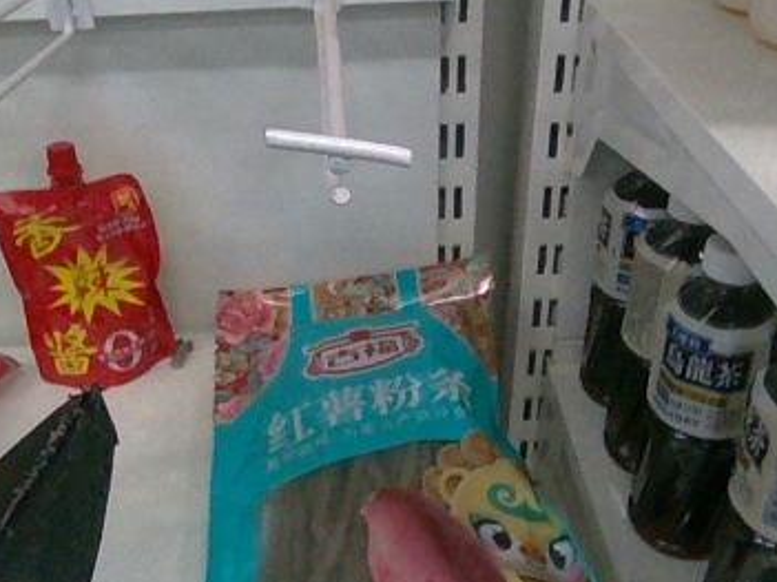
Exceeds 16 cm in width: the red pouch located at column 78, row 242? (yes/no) no
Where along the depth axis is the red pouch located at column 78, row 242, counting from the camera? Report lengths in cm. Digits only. 56.7
